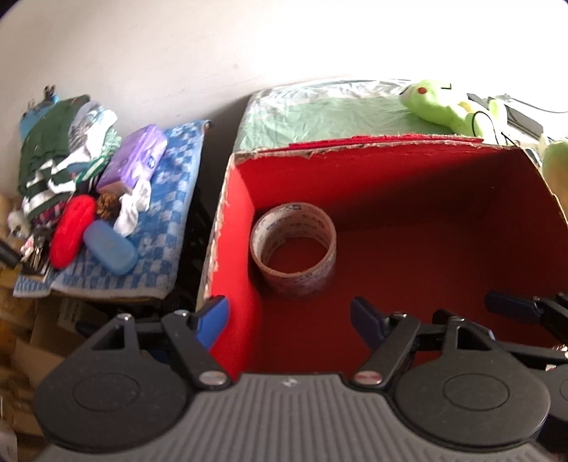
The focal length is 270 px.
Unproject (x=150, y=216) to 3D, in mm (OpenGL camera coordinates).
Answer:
(-242, 34, -404)

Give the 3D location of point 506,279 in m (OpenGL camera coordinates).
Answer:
(0.255, -0.051, -0.236)

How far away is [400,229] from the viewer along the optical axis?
1.002ft

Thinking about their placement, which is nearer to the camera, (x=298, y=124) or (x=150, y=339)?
(x=150, y=339)

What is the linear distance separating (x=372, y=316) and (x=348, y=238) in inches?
8.07

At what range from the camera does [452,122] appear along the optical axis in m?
0.36

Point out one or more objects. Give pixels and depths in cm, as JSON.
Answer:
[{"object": "tape", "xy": [294, 259], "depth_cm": 30.4}, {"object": "box", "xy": [408, 147], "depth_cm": 20.8}]

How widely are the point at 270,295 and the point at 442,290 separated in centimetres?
19.2

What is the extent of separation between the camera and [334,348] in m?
0.24

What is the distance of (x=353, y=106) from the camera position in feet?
1.54

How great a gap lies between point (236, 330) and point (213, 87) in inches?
23.26

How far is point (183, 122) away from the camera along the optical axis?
0.63 meters

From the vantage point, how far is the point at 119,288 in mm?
339

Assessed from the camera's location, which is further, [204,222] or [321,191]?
[204,222]

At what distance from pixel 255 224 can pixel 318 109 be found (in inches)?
13.05

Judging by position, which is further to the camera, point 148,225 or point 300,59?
point 300,59

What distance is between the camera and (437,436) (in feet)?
0.12

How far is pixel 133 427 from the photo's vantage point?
0.04 m
